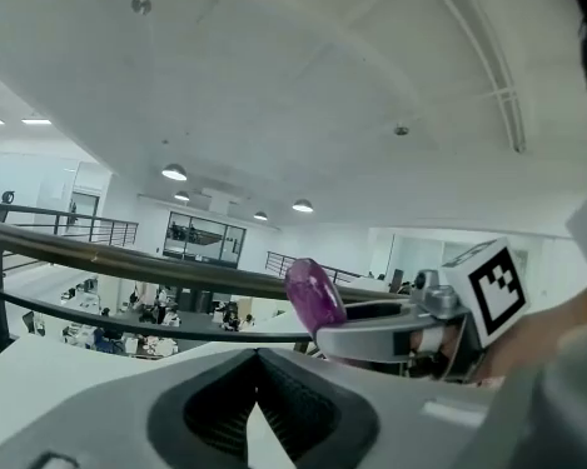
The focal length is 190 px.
Looking at this photo, is the eggplant at (316, 297) or point (220, 101) farther from where the picture was taken?
point (220, 101)
Tell me how far into the scene point (203, 190) sits, measured from the camera. In meters, please.
6.13
what depth is point (308, 124) at
In meters, please.
3.48
What's the length of the vector from point (197, 118) to the eggplant at (316, 297), in meters?
4.68
Less than 6.8 metres from the camera: is that where point (118, 345) is? True or false?
True.
